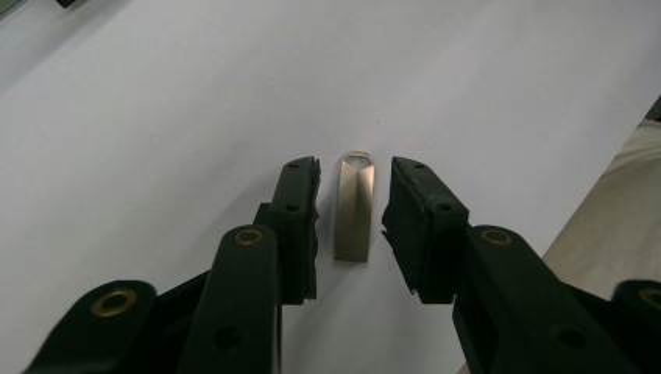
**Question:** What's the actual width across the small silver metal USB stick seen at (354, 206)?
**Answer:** 1.2 cm.

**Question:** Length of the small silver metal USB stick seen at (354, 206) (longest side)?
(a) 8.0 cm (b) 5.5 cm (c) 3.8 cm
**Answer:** c

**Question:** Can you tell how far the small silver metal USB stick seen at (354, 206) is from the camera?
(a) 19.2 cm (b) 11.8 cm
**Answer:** b

